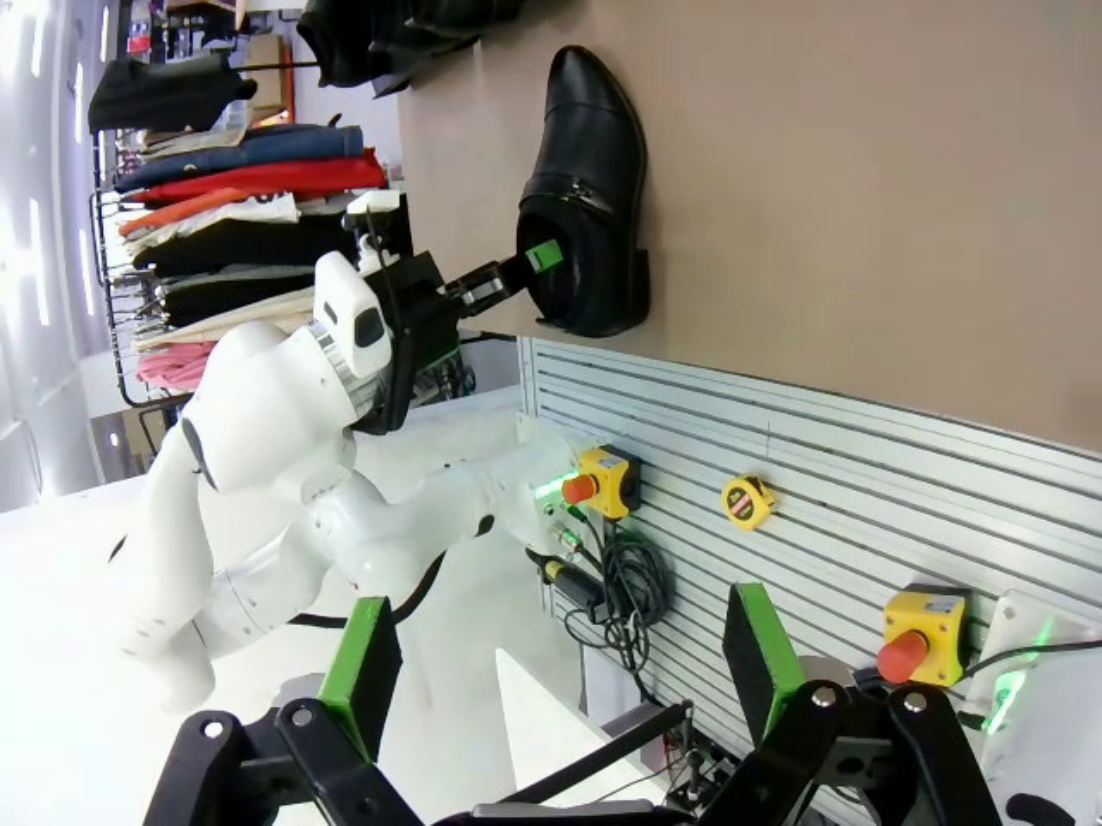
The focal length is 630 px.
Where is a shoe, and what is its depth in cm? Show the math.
Location: (582, 190)
Edge pixels: (523, 191), (640, 190)
Apparent size = sqrt((640 - 523)^2 + (191 - 190)^2) = 117 px
Physical size: about 10.2 cm
Depth = focal length * physical size / apparent size = 630 * 10.2 / 117 = 54.9 cm
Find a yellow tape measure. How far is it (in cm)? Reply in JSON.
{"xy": [748, 499], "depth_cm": 68.0}
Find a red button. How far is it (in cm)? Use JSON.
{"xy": [901, 658], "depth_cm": 45.1}
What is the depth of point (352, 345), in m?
0.43
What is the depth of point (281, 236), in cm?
163.8
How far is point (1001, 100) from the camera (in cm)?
26.0
